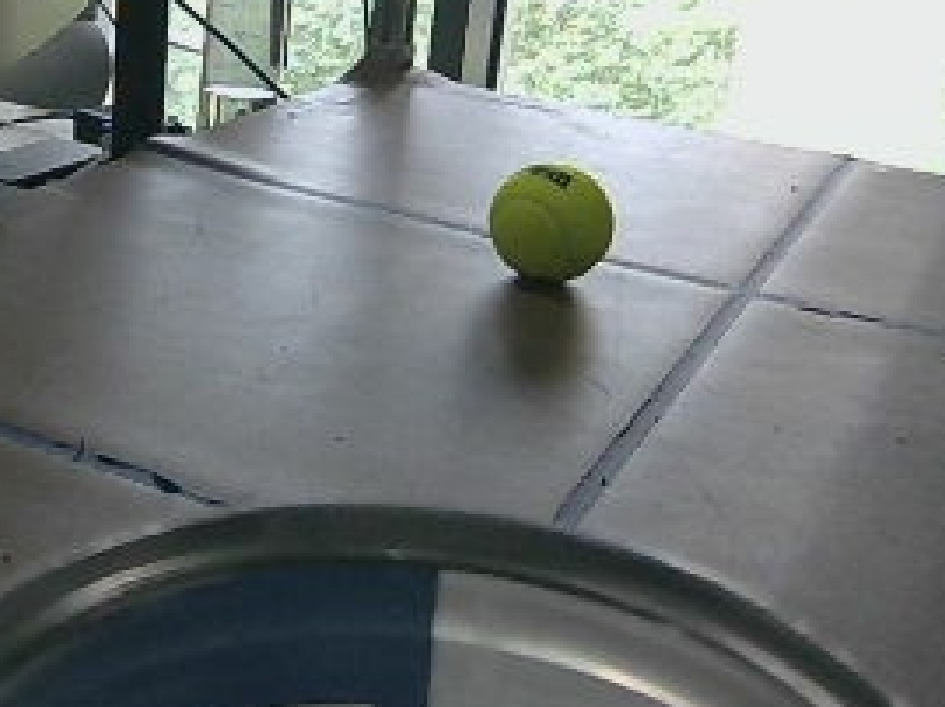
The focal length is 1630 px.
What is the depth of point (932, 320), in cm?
89.2
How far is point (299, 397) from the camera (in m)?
0.716
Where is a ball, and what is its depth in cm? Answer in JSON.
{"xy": [547, 211], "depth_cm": 86.6}
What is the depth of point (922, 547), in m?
0.622
